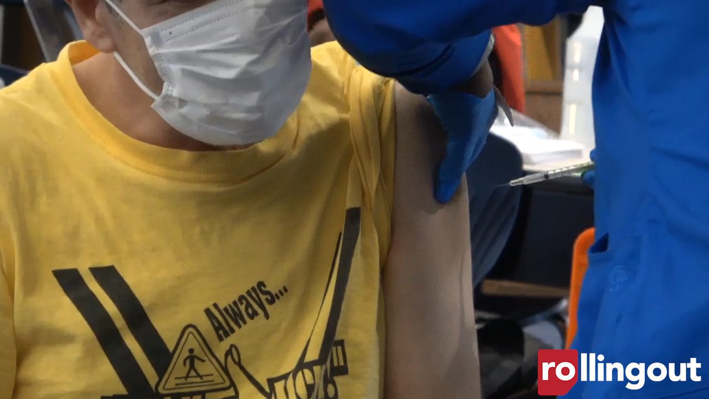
* **the syringe @ column 553, row 174 est. width:** 0.01 m
